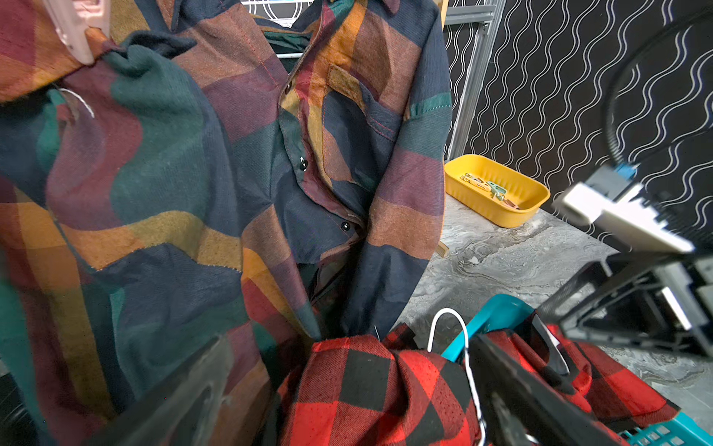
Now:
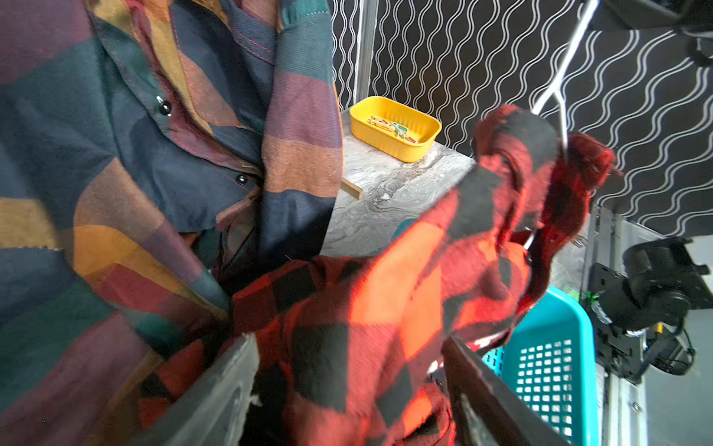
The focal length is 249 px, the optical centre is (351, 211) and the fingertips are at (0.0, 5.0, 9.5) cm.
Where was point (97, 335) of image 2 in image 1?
[235, 335]
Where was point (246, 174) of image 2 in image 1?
[350, 222]
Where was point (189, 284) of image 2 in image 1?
[295, 309]
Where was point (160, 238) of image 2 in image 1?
[285, 268]
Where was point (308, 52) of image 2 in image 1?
[427, 136]
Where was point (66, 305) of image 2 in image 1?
[230, 309]
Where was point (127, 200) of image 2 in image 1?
[272, 235]
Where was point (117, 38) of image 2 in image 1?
[288, 119]
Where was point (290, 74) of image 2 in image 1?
[409, 152]
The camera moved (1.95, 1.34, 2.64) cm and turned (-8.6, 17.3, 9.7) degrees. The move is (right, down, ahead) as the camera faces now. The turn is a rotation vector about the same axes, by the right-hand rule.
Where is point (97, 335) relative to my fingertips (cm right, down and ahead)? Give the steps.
Match in image 1: (235, 335)
Lens distortion: small
Without the rotation = (235, 335) rotated by (8.6, -17.3, -9.7) degrees = (164, 336)
Parallax in x = 164 − 97 = 67 px
Pixels from centre = 164 − 351 = -187 px
Depth = (focal length × move right − pixels from centre × move ahead) / parallax = (249 × 1.95 − (-187) × 2.64) / 67 = (485.55 − (-493.68)) / 67 = 979.23 / 67 = 14.6 cm
Right of the camera ≈ -14.9 cm
Down from the camera ≈ 6.9 cm
Offset = (right, down, depth) − fingertips = (-14.9, 6.9, 14.6) − (0.0, 5.0, 9.5) = (-14.9, 1.9, 5.1) cm
Between the fingers? no
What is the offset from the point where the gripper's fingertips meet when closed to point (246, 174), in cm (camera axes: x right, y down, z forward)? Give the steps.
Match in image 1: (350, 222)
Lens distortion: small
Without the rotation = (350, 222) rotated by (8.6, -17.3, -9.7) degrees = (271, 191)
Parallax in x = 271 − 246 = 25 px
Pixels from centre = 271 − 351 = -80 px
Depth = (focal length × move right − pixels from centre × move ahead) / parallax = (249 × 1.95 − (-80) × 2.64) / 25 = (485.55 − (-211.2)) / 25 = 696.75 / 25 = 27.9 cm
Right of the camera ≈ -11.7 cm
Down from the camera ≈ -3.9 cm
Offset = (right, down, depth) − fingertips = (-11.7, -3.9, 27.9) − (0.0, 5.0, 9.5) = (-11.7, -8.9, 18.4) cm
Between the fingers? no
